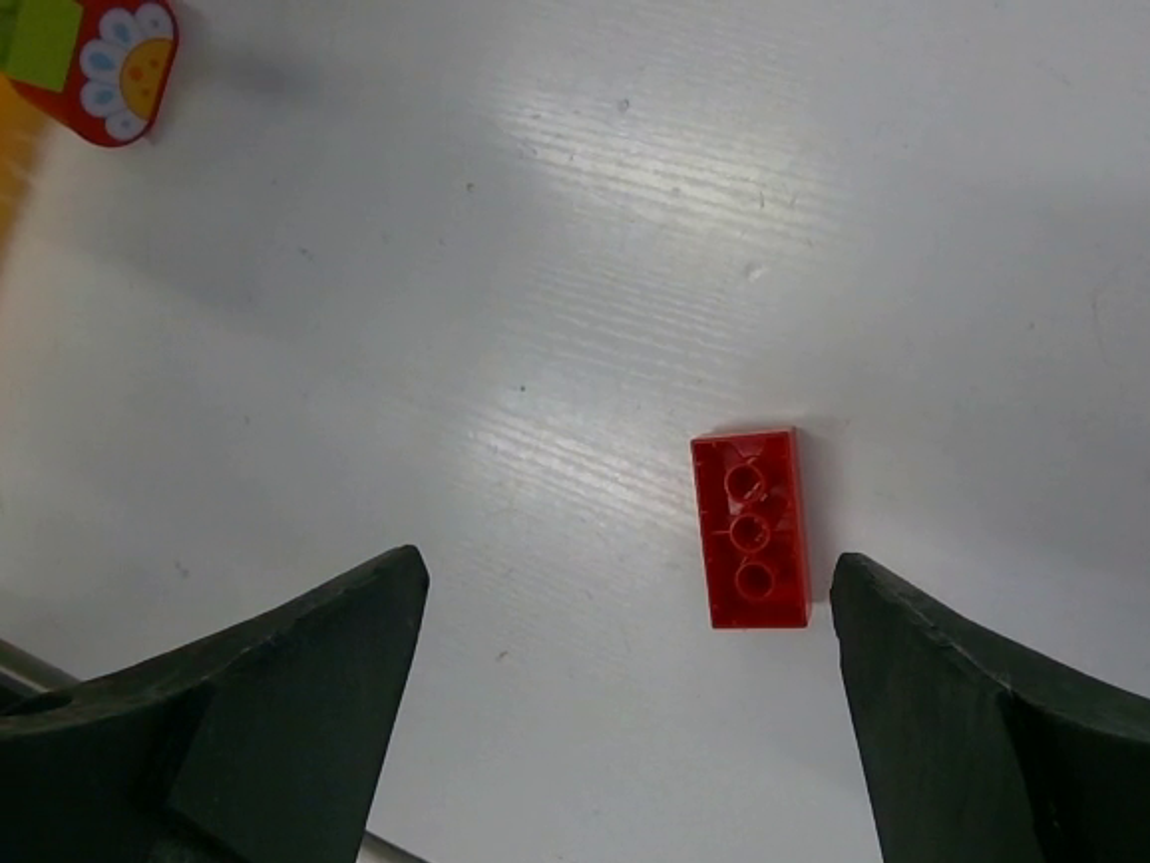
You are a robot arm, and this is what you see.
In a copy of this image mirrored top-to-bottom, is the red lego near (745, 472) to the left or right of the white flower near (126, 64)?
Right.

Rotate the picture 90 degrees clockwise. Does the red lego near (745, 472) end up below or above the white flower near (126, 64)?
Below.

